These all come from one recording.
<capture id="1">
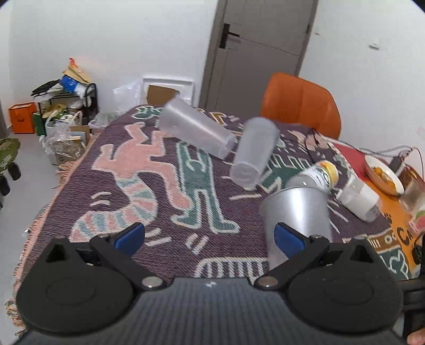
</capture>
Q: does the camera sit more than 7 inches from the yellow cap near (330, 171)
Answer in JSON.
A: {"answer": true}
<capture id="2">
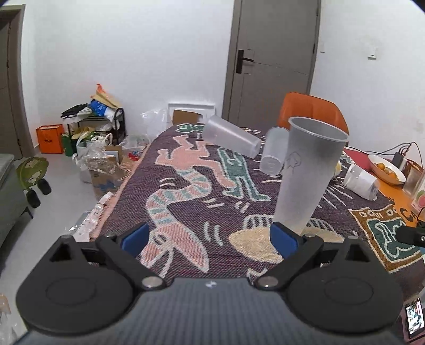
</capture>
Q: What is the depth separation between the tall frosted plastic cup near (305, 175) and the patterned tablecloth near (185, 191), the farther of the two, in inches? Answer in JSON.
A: {"answer_in": 5.7}
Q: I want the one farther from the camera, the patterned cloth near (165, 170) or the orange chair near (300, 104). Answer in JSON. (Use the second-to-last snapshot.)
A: {"answer": "orange chair"}
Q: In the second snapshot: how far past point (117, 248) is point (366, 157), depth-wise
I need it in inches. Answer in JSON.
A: {"answer_in": 23.1}
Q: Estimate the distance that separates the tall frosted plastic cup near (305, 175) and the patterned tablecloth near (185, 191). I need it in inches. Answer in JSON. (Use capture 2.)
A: {"answer_in": 8.7}
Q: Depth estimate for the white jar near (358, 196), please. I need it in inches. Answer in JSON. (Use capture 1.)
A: {"answer_in": 12.0}
